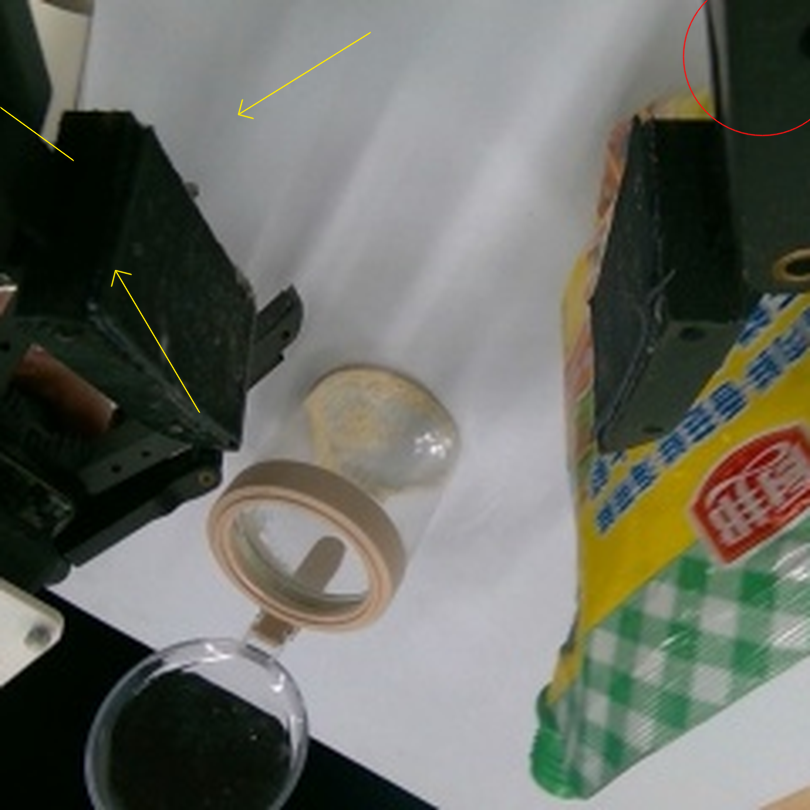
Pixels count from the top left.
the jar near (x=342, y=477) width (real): 71 mm.
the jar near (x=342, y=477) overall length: 117 mm.
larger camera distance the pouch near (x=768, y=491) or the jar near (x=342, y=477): The jar.
